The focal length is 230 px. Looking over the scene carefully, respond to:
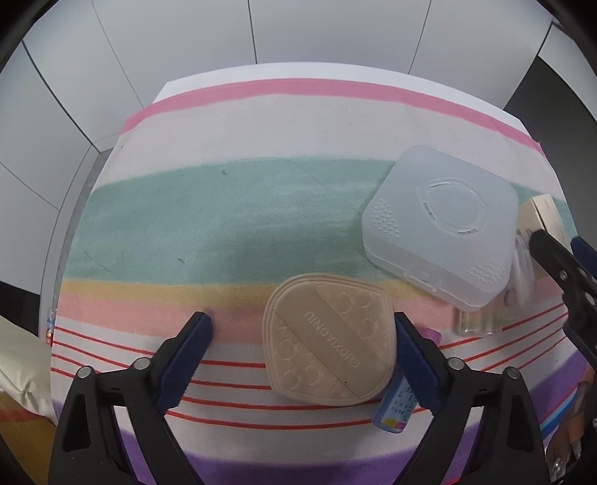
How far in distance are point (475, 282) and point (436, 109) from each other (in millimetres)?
195

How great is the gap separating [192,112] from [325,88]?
126 mm

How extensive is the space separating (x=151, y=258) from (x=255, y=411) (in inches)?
4.33

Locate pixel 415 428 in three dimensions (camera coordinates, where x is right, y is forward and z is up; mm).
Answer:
(68, 89, -107)

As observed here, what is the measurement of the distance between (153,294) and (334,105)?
7.82 inches

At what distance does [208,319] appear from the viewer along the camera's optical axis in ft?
0.352

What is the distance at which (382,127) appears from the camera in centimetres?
16.5

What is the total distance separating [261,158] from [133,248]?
0.108 m

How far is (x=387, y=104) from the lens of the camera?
178 millimetres

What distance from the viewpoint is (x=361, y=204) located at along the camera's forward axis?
138 mm

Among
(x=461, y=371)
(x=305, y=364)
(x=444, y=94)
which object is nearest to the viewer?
(x=461, y=371)

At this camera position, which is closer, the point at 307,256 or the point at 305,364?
the point at 305,364

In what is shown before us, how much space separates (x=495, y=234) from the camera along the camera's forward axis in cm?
8.8

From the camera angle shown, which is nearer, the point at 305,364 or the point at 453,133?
the point at 305,364

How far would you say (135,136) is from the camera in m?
0.171

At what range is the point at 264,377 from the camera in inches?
4.06

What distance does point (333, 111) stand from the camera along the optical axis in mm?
171

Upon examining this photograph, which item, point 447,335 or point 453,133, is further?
point 453,133

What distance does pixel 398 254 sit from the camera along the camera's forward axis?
0.102m

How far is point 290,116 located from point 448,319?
0.183 meters

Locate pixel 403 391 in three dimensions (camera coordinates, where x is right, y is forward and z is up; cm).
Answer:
(5.1, 8.6, -7.1)

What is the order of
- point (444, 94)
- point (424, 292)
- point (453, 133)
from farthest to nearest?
point (444, 94) → point (453, 133) → point (424, 292)

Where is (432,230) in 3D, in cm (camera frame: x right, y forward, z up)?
(6.3, 9.6, 0.6)
